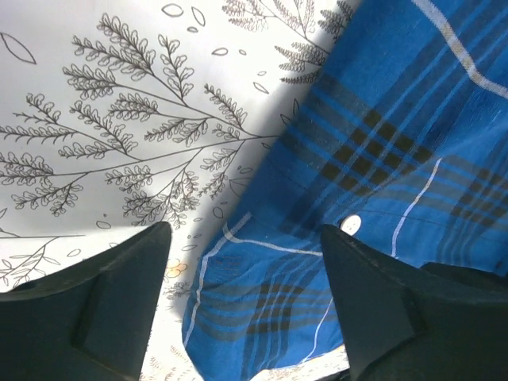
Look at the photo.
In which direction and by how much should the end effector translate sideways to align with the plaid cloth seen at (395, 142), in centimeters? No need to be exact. right 6 cm
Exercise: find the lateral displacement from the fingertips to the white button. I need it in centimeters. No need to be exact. right 5 cm
